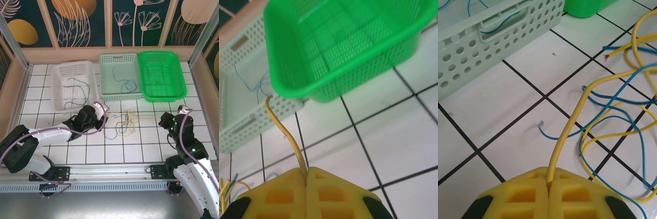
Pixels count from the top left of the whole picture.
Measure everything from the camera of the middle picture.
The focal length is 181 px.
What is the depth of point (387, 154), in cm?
25.1
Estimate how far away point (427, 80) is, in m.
0.264
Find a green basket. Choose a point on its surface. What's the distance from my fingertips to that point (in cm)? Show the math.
Where the fingertips would meet: pixel (305, 177), depth ≈ 9.3 cm
Green basket: pixel (338, 55), depth ≈ 38.1 cm
Ahead = object depth - fingertip depth = 38.1 - 9.3 = 28.8 cm
Right of the fingertips ≈ 7.6 cm
Down from the fingertips ≈ -15.4 cm
Straight-line distance = √(ahead² + right² + down²) = √(28.8² + 7.6² + (-15.4)²) = 33.5 cm
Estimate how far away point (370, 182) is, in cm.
24.7
